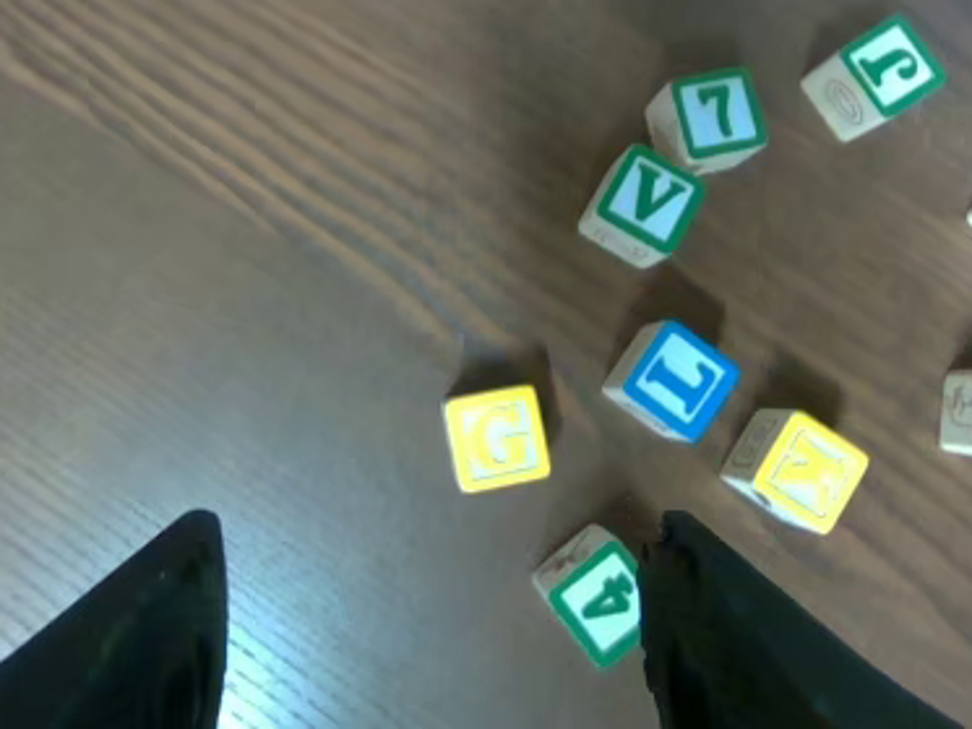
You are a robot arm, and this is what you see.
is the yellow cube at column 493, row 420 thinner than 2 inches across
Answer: yes
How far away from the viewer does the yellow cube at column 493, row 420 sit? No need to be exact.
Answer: 11 inches
